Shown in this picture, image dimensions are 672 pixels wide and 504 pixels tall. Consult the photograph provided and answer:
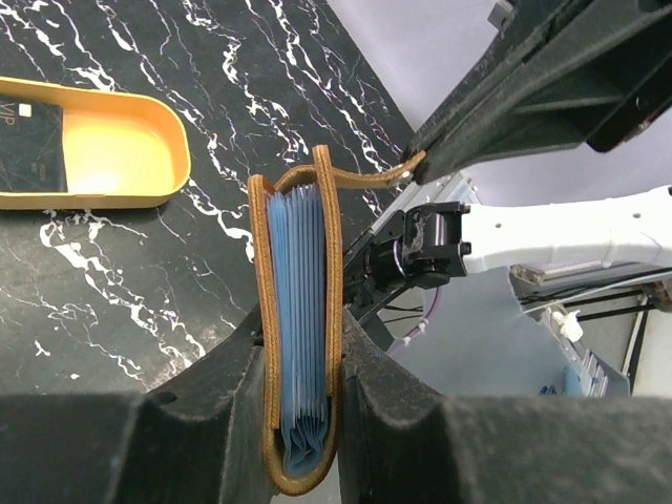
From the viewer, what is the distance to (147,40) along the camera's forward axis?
486 mm

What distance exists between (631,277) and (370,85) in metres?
0.492

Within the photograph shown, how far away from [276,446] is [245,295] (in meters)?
0.397

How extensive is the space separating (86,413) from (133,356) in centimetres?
41.1

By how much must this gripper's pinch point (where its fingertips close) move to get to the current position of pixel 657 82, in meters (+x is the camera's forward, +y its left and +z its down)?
(0.014, -0.122, -0.078)

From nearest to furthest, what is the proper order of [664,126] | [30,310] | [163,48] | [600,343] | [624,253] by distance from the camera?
1. [30,310]
2. [624,253]
3. [163,48]
4. [664,126]
5. [600,343]

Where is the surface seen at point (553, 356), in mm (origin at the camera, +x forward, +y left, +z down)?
(836, -393, 189)

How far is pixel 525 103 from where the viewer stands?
15.2 cm

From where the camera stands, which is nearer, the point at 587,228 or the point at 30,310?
the point at 30,310

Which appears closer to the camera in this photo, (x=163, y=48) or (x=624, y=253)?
(x=624, y=253)

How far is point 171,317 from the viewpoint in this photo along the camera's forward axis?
42.8cm

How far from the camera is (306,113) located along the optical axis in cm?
60.6

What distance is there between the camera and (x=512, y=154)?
17.3 cm

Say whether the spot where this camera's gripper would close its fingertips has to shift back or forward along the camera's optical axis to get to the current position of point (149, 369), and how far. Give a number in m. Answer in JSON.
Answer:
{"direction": "forward", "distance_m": 0.256}

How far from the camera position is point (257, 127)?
1.807ft

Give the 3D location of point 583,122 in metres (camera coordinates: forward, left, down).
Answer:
(0.178, -0.094, -0.050)

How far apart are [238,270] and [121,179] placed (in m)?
0.149

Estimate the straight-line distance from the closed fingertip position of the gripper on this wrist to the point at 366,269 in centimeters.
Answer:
43.6

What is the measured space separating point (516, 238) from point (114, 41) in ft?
1.523

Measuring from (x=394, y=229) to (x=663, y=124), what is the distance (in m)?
0.368

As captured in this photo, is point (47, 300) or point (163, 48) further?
point (163, 48)

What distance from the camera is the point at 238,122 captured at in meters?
0.535

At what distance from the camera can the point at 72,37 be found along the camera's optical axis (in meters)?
0.436

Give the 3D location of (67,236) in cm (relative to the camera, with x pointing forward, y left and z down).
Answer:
(38.9, 23.9, -1.4)

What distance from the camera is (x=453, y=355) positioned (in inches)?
26.27

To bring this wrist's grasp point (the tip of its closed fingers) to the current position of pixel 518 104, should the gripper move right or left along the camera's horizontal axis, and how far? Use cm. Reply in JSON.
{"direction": "right", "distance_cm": 6.9}

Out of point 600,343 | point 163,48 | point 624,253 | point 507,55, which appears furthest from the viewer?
point 600,343
